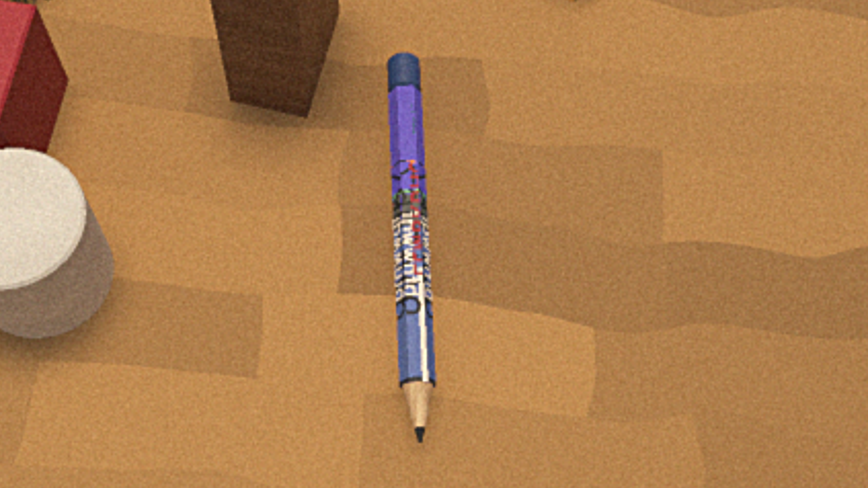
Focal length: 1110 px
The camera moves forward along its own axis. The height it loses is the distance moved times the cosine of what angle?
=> ~25 degrees.
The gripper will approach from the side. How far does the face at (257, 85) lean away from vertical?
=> ~0 degrees.
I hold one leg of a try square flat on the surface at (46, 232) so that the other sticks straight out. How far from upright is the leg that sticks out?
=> ~0 degrees.
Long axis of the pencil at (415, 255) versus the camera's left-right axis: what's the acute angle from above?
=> ~87 degrees.
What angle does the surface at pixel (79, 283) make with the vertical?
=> ~0 degrees.
